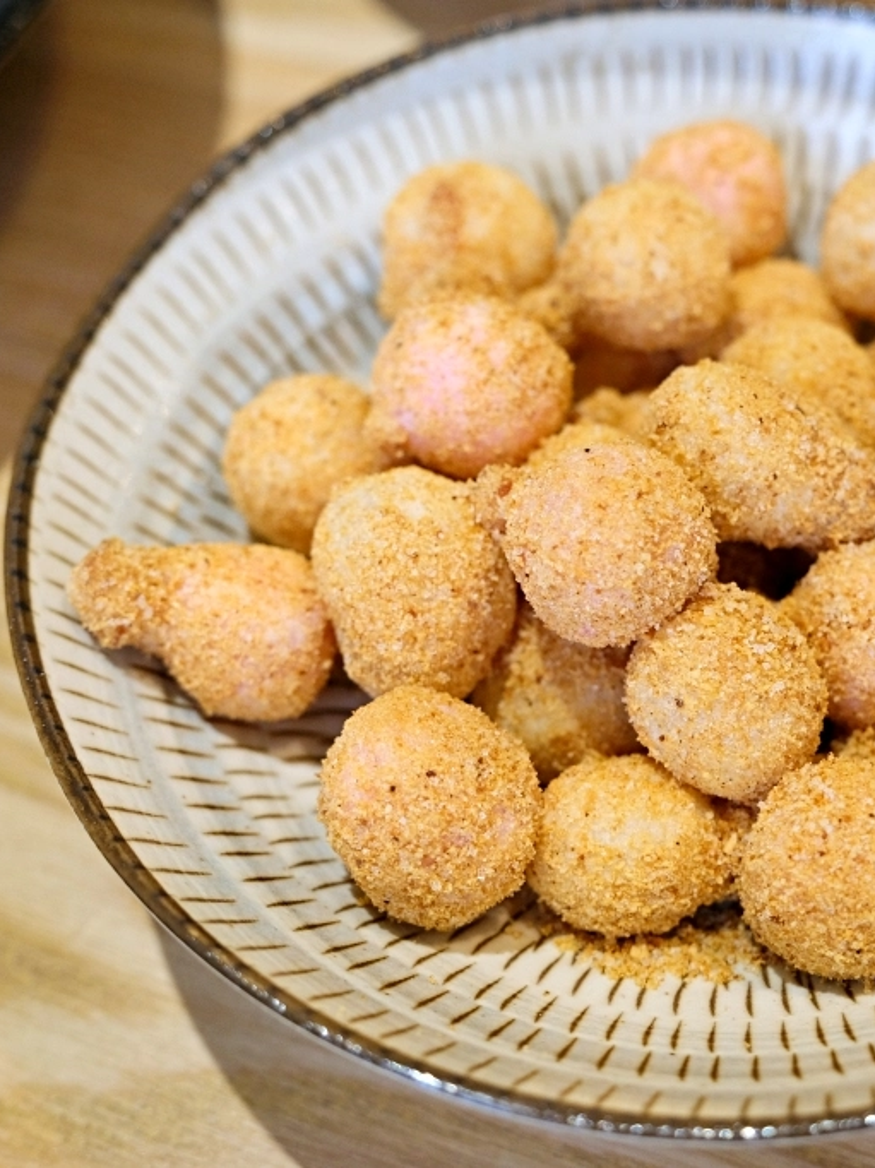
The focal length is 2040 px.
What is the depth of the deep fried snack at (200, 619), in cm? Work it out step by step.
Opposite edges: (81, 623), (333, 631)
Actual span ≈ 3.5 cm
Span in the image = √((333 - 81)² + (631 - 623)²) = 252 px
Distance = focal length · actual span / span in the image = 2040 · 3.5 / 252 = 28.3 cm
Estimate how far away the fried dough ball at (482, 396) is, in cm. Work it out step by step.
Opposite edges: (371, 385), (572, 385)
Actual span ≈ 3.3 cm
Span in the image = 572 - 371 = 201 px
Distance = focal length · actual span / span in the image = 2040 · 3.3 / 201 = 33.5 cm
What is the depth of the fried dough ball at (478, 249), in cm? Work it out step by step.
Opposite edges: (382, 240), (556, 240)
Actual span ≈ 3.2 cm
Span in the image = 556 - 382 = 174 px
Distance = focal length · actual span / span in the image = 2040 · 3.2 / 174 = 37.5 cm
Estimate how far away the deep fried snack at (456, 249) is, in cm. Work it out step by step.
Opposite edges: (382, 240), (556, 240)
Actual span ≈ 3.2 cm
Span in the image = 556 - 382 = 174 px
Distance = focal length · actual span / span in the image = 2040 · 3.2 / 174 = 37.5 cm
